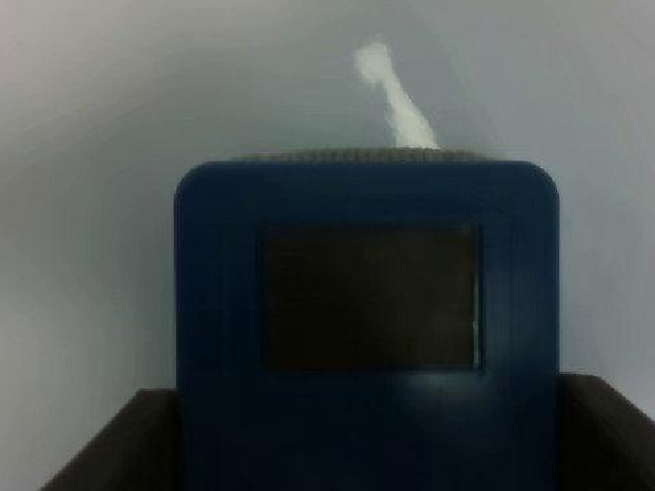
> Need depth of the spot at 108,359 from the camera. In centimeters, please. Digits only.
14.4
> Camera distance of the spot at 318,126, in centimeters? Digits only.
14.1
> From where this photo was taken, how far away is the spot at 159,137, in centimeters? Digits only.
14.2
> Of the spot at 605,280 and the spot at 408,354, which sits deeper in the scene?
spot at 605,280
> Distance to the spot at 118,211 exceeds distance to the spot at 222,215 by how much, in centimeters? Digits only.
3.1
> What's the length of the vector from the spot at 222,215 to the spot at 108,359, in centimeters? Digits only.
4.8
